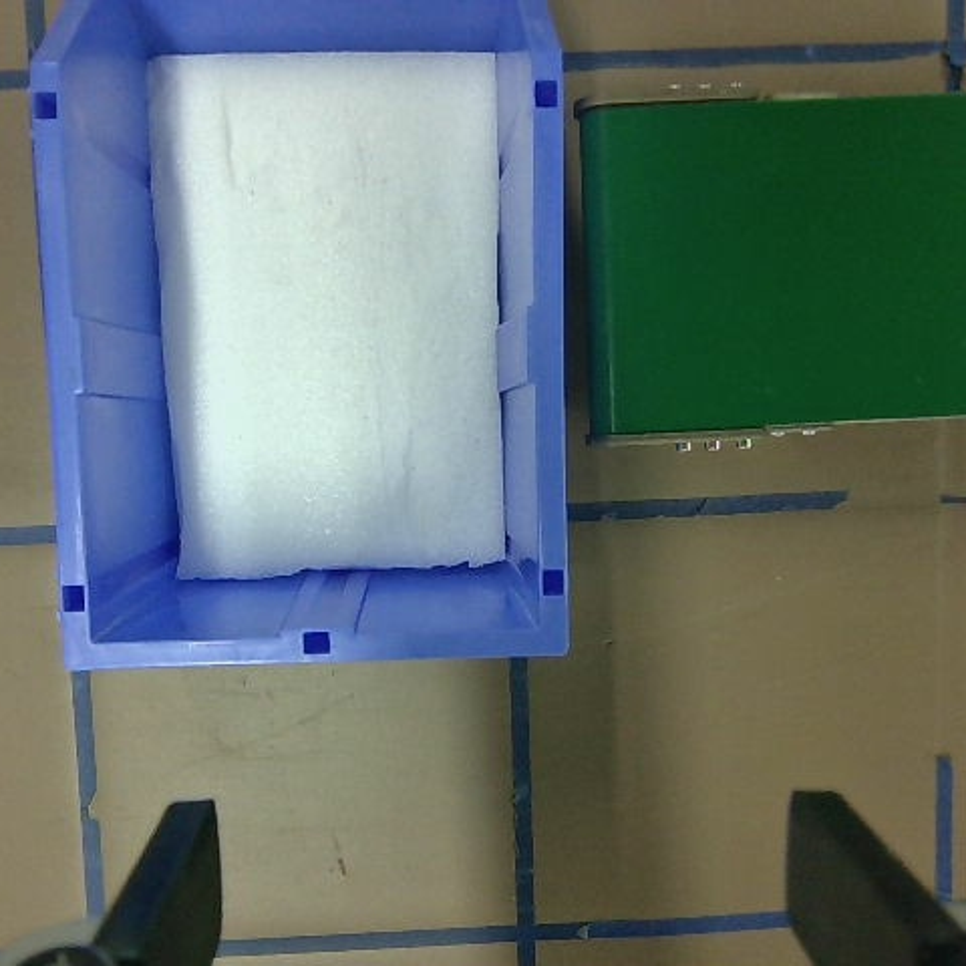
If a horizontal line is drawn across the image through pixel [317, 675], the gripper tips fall below it.
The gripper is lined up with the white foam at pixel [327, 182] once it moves 6.3 centimetres left and 17.3 centimetres up.
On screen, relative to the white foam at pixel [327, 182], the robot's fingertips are lower.
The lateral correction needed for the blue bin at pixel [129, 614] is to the left.
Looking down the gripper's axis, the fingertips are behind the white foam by 32.4 centimetres.
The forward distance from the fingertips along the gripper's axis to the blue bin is 24.5 centimetres.
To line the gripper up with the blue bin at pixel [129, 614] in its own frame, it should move 14.3 centimetres left and 2.6 centimetres down.
